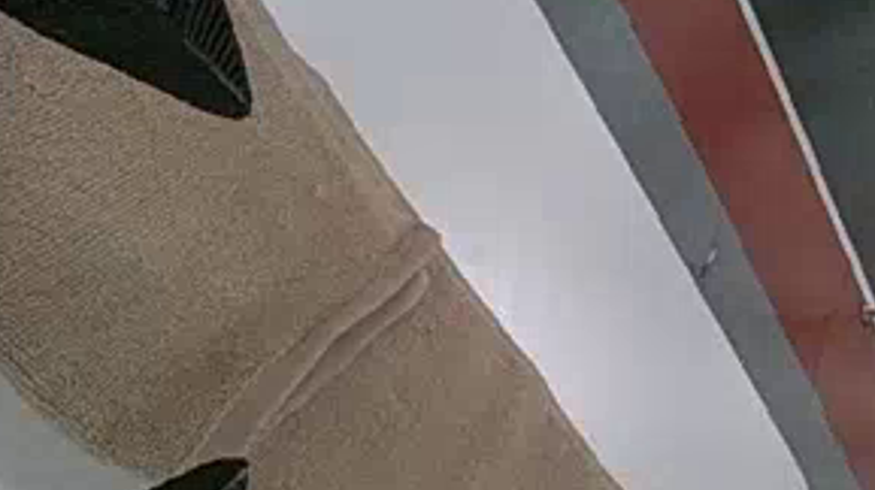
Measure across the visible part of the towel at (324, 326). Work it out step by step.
Physical size ≈ 17.5 cm
Opposite edges: (136, 468), (441, 239)
Apparent size = √((441 - 136)² + (468 - 239)²) = 381 px
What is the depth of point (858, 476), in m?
2.803
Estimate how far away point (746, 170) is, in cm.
244.2
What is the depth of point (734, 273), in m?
2.284
